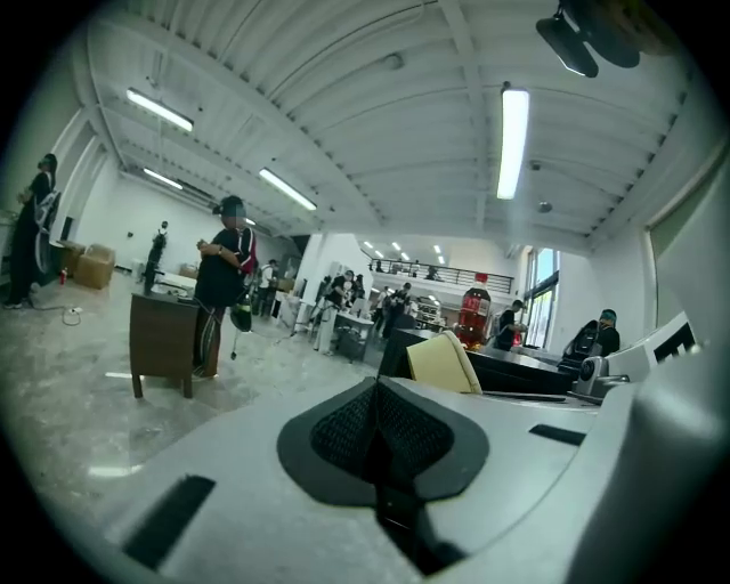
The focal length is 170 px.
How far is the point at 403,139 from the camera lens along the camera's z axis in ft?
5.096

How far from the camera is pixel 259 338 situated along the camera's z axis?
8.777ft

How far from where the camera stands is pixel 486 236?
2.519 m

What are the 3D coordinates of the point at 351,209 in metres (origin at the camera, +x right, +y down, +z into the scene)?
(-0.385, -1.730, 3.409)

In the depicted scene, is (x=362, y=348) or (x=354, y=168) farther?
(x=362, y=348)

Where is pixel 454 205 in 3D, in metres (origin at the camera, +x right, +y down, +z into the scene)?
(1.356, -1.380, 2.450)

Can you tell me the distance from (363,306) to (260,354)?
82.68 inches

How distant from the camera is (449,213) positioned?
2.711 metres

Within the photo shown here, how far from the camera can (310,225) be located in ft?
14.353

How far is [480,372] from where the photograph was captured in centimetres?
24.6

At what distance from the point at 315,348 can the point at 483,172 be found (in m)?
3.709

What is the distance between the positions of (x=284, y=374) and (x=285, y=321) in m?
2.180

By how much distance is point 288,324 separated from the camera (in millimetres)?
3818

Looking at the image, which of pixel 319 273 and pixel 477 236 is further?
pixel 319 273

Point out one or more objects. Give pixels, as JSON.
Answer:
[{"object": "container", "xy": [445, 363]}]

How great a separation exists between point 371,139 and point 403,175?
68.2 centimetres

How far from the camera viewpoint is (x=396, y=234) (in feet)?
11.355

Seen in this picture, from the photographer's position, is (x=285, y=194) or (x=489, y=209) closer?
(x=489, y=209)
